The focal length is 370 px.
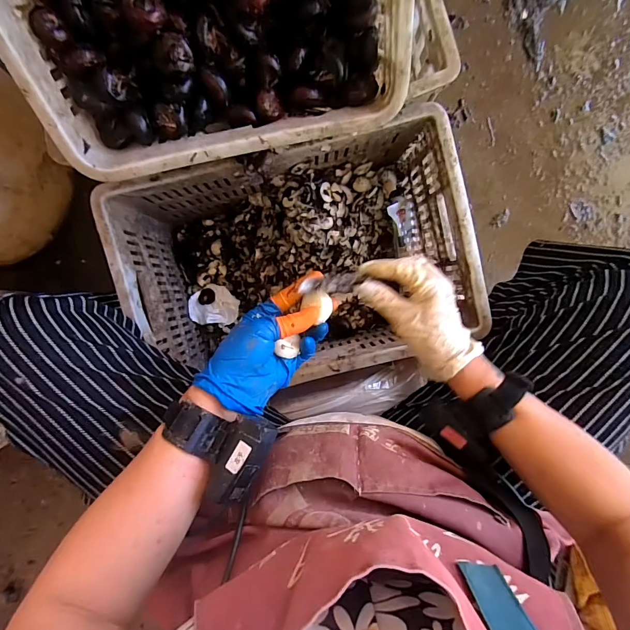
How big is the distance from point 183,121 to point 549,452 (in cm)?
47.4

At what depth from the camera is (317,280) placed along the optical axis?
0.373 metres

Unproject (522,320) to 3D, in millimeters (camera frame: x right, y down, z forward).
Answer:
(248, 6, 447)

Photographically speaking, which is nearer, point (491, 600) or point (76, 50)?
point (491, 600)

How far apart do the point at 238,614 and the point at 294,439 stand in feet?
0.499

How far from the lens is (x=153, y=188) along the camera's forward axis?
0.489 metres

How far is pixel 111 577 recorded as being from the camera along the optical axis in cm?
26.9

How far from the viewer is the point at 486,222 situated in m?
0.758

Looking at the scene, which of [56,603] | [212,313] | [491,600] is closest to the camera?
[491,600]

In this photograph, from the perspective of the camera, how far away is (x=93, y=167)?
37.6cm

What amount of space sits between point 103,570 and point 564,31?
110.0 cm

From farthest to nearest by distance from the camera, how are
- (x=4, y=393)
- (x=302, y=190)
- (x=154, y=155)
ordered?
1. (x=302, y=190)
2. (x=154, y=155)
3. (x=4, y=393)

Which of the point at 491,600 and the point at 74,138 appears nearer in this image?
the point at 491,600

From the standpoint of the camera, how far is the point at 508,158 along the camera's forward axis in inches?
29.48

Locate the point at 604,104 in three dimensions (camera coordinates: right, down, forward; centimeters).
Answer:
(58.0, -42.1, 74.9)

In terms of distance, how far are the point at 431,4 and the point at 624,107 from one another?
580 millimetres

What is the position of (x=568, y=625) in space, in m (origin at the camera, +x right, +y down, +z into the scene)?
(0.137, 0.168, 0.202)

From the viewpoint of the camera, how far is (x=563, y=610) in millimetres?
212

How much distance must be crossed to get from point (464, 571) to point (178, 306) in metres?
0.561

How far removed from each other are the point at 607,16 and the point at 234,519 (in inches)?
43.57

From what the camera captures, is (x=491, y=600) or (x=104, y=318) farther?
(x=104, y=318)

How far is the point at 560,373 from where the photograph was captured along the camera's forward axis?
389 mm

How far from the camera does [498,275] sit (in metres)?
0.767
